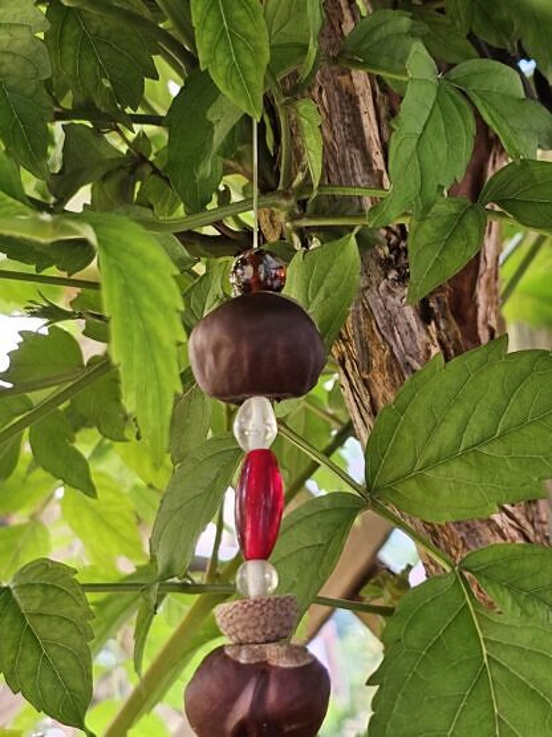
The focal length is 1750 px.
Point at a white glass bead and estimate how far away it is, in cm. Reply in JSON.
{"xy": [255, 424], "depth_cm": 38.1}
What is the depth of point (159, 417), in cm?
32.4
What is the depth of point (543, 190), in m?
0.43
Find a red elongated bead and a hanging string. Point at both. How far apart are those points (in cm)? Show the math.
Red elongated bead: at (259, 503), depth ≈ 37.9 cm
Hanging string: at (255, 185), depth ≈ 40.1 cm
Difference across the image ≈ 7.1 cm
Depth difference = 40.1 - 37.9 = 2.2 cm
Distance = sqrt(difference across the image^2 + depth difference^2) = sqrt(7.1^2 + 2.2^2) = 7.4 cm
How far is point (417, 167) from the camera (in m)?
0.39
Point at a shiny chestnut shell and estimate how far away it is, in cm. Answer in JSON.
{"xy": [256, 349], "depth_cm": 36.7}
